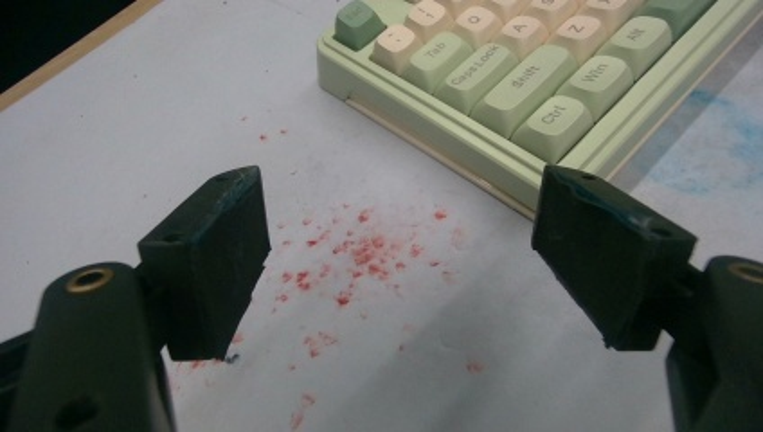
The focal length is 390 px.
What's the minimum gripper opening that fits around the Ctrl key seen at x=556, y=125? A rough figure will do. Write numbers in words.
two centimetres
Based on this photo, what's the distance between the keyboard seen at x=517, y=85 and the Ctrl key seen at x=556, y=125? A rough figure will do. Write numbers in words.
two centimetres
